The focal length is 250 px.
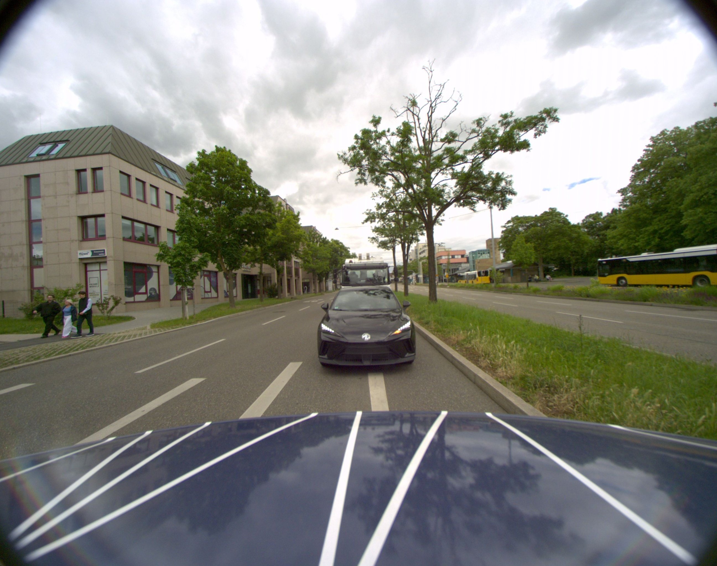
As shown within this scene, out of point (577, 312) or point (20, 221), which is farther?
point (20, 221)

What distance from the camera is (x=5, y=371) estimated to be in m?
5.67

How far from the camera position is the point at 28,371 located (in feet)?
18.1

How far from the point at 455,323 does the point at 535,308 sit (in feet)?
28.9

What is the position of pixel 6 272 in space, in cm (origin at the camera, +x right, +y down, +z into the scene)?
(-2543, -99, 1810)

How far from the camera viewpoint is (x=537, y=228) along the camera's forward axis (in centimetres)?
4051

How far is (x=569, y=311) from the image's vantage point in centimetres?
1210

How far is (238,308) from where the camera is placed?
59.1ft

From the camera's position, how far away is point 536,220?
47373 mm

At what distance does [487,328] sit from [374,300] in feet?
10.3

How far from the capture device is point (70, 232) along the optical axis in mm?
17605

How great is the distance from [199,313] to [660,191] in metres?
43.1

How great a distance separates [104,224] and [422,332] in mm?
25610

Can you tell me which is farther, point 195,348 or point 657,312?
point 657,312

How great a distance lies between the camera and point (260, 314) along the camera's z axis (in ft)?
52.0

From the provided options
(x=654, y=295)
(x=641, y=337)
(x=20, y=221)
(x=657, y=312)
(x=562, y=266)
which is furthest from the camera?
(x=562, y=266)

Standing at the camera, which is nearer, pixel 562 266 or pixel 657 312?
pixel 657 312

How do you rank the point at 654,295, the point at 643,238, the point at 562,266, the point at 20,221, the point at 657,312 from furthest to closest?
1. the point at 562,266
2. the point at 643,238
3. the point at 20,221
4. the point at 654,295
5. the point at 657,312

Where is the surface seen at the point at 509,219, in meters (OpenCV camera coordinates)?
(28.22, -12.50, 47.44)

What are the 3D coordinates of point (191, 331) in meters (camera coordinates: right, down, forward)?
(-7.00, 1.90, 10.44)

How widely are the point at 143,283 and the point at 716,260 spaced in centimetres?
4122

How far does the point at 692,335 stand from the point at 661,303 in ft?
29.0

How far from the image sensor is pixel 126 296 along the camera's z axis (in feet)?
60.1
